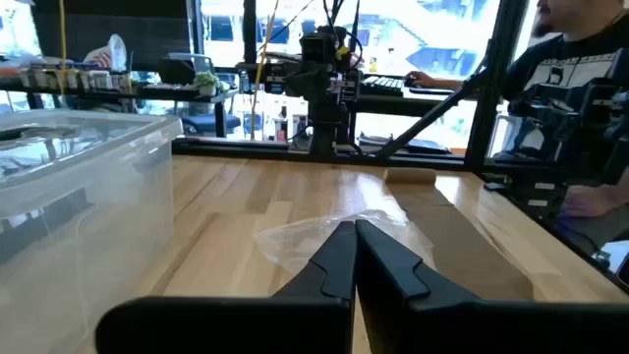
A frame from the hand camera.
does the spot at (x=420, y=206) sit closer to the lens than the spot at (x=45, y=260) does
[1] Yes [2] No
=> [2]
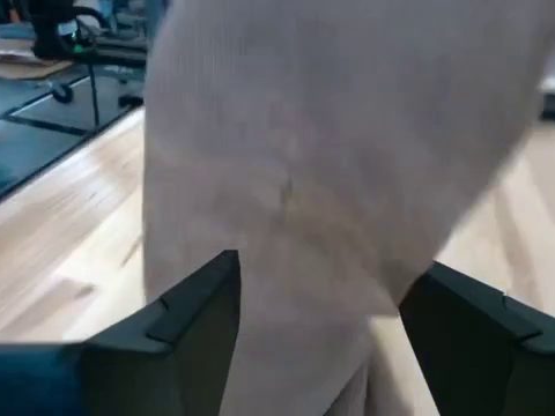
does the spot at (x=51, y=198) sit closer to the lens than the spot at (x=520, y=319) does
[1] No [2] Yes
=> [1]
